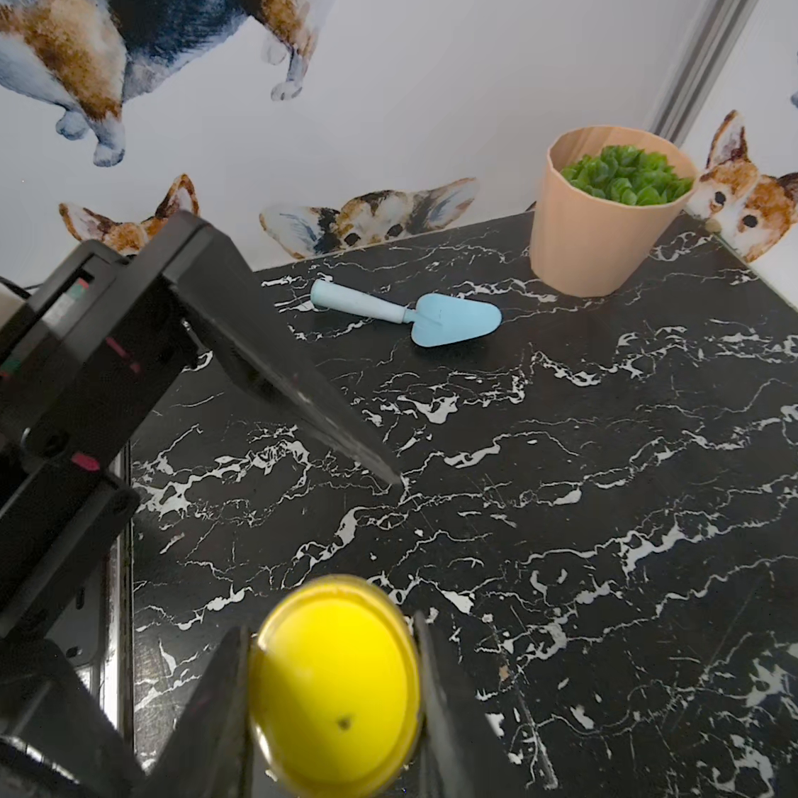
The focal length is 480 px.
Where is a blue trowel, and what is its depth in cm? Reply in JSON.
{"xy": [448, 318], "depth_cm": 49.3}
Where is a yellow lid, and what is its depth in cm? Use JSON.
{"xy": [334, 655], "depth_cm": 8.2}
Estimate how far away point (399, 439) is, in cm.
43.1
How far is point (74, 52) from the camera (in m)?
0.410
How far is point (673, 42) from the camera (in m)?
0.539
